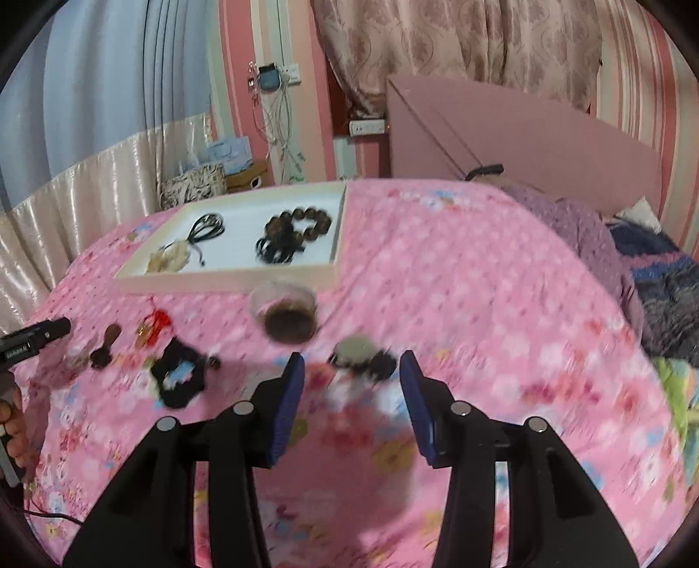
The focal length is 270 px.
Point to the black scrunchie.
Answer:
(179, 378)

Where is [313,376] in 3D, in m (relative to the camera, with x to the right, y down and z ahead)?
(-0.028, 0.067, 0.195)

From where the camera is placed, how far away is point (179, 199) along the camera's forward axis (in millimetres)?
712

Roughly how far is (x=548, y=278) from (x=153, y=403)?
422 mm

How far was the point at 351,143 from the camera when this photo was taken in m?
1.03

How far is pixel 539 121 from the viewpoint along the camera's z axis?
2.632 ft

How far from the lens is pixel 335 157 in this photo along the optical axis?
107.6cm

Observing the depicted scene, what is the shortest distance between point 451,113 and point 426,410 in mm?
1107

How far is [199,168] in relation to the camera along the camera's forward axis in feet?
2.37

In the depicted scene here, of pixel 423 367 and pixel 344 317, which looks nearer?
pixel 423 367

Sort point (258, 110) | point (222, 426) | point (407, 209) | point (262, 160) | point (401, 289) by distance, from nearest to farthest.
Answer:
point (222, 426) < point (401, 289) < point (407, 209) < point (258, 110) < point (262, 160)

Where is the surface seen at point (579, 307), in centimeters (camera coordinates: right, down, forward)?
(24.6, 2.2, 21.0)

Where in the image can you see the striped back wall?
(227, 66)

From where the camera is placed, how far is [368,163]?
1092mm

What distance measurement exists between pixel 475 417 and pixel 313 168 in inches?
47.09

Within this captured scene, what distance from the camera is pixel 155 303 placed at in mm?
278

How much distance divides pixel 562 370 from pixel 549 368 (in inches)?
0.55

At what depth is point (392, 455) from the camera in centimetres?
14.2

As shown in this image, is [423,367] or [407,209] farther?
[407,209]
